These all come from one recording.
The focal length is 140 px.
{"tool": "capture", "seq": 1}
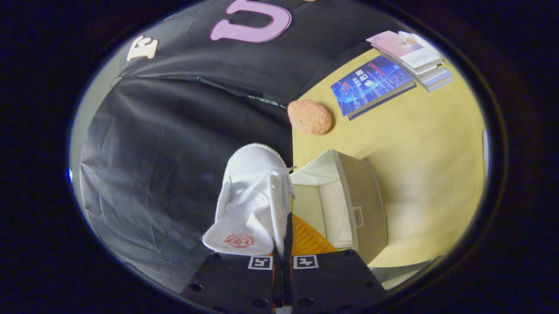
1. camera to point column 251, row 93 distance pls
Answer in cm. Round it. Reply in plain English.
The camera sees point column 251, row 93 at a depth of 76 centimetres.
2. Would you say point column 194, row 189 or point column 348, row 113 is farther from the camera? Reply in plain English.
Ranking point column 194, row 189 and point column 348, row 113 by depth, the farther comes out as point column 194, row 189.
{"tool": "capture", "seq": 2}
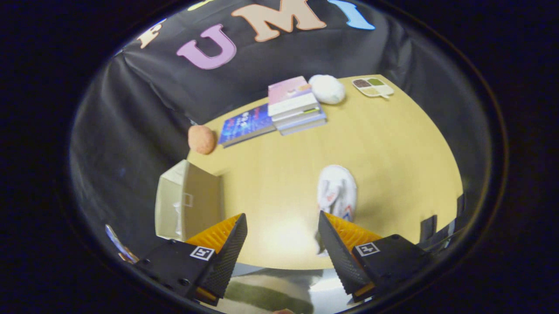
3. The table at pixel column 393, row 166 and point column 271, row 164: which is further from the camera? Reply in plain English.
Looking at the table at pixel column 393, row 166 and point column 271, row 164, the one further back is point column 271, row 164.
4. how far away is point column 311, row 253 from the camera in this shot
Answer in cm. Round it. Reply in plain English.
The depth of point column 311, row 253 is 27 centimetres.
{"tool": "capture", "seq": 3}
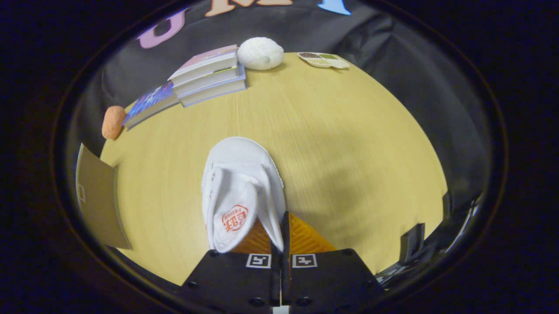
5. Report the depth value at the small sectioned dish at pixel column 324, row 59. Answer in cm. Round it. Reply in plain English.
The small sectioned dish at pixel column 324, row 59 sits 36 centimetres from the camera.
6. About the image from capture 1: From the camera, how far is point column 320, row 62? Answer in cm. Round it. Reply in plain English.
From the lens, point column 320, row 62 is about 53 centimetres away.
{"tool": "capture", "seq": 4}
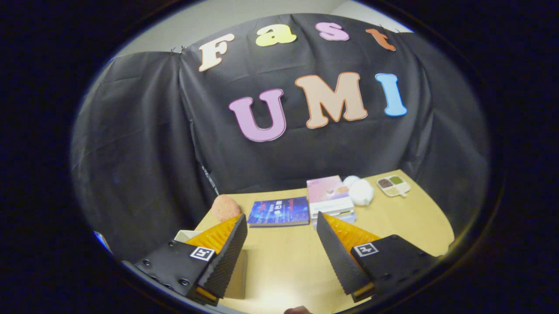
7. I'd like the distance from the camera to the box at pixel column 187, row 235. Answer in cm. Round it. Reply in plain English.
The camera sees the box at pixel column 187, row 235 at a depth of 36 centimetres.
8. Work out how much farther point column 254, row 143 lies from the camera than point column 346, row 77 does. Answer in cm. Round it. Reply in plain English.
In this image, point column 254, row 143 is behind point column 346, row 77 by roughly 27 centimetres.
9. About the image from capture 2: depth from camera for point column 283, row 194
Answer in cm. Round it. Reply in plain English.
From where the picture was taken, point column 283, row 194 is about 39 centimetres away.
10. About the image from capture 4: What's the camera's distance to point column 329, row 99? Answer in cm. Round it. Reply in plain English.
The estimated depth of point column 329, row 99 from the camera is 66 centimetres.
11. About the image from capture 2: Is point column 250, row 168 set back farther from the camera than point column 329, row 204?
yep
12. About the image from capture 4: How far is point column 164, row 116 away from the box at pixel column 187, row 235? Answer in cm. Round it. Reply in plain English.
The box at pixel column 187, row 235 lies at a distance from point column 164, row 116 of about 80 centimetres.
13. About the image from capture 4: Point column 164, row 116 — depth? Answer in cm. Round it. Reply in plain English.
From the lens, point column 164, row 116 is about 63 centimetres away.
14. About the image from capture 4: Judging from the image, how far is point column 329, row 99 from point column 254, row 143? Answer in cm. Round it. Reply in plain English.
Taking depth into account, point column 329, row 99 and point column 254, row 143 are 52 centimetres apart.
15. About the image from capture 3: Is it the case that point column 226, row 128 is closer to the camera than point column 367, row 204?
nope
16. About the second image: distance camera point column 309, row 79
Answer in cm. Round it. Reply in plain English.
The distance from the camera to point column 309, row 79 is 65 centimetres.
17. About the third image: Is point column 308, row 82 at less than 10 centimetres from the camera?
nope
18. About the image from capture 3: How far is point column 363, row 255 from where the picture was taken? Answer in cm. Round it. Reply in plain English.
The depth of point column 363, row 255 is 14 centimetres.
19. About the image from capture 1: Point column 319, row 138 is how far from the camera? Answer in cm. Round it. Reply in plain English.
Point column 319, row 138 lies at roughly 51 centimetres from the camera.
